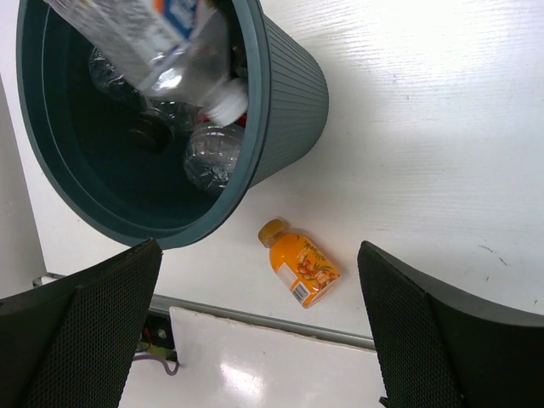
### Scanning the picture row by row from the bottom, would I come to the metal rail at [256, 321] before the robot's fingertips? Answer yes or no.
Yes

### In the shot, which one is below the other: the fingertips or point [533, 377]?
Point [533, 377]

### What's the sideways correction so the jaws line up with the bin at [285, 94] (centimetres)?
Right by 1.5 centimetres

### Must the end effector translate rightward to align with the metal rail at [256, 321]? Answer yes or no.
No

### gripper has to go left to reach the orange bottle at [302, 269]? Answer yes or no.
No

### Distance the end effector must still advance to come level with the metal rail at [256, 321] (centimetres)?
11.8 centimetres

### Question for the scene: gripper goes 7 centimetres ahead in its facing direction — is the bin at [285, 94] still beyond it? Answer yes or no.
Yes

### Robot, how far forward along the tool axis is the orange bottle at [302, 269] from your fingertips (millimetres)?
118 millimetres

